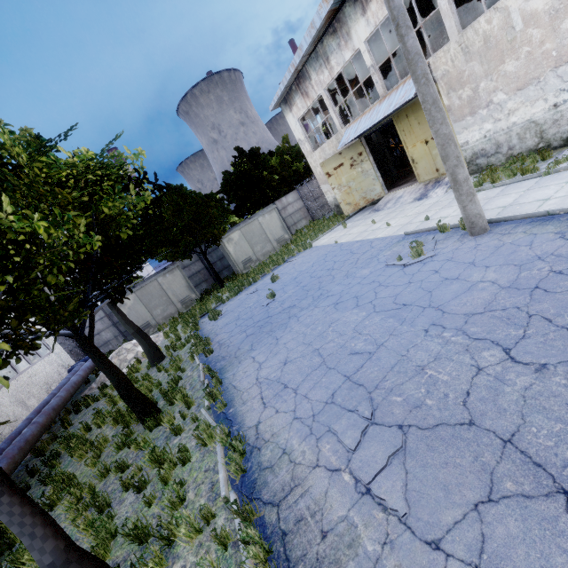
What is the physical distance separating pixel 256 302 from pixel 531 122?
42.7 ft

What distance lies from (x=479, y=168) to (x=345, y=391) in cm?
1325

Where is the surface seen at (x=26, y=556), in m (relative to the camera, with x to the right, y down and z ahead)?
(-4.86, 5.13, 5.36)

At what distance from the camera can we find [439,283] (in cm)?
665

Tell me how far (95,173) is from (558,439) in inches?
360

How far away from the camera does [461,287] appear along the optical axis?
20.0ft

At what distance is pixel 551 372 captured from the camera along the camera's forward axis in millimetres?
3535

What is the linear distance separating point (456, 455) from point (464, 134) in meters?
14.2

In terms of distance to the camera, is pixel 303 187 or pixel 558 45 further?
pixel 303 187

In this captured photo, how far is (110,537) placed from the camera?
16.1ft

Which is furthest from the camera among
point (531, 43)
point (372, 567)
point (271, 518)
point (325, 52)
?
point (325, 52)

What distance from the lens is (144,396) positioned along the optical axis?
806 cm

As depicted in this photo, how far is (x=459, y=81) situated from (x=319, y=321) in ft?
38.9

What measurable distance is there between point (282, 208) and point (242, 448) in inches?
985

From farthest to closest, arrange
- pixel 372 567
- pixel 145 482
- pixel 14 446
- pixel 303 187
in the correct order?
pixel 303 187
pixel 14 446
pixel 145 482
pixel 372 567

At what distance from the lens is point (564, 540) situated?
231cm

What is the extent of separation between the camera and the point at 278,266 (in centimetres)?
1859

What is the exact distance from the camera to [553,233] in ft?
19.8

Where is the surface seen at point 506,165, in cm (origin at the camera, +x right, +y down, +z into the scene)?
(868, -462, 1109)

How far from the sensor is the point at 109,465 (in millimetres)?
6918

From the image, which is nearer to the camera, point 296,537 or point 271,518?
point 296,537

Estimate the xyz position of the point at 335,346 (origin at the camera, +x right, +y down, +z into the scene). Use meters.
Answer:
(1.19, 1.46, 6.63)

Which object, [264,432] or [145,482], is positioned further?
[145,482]
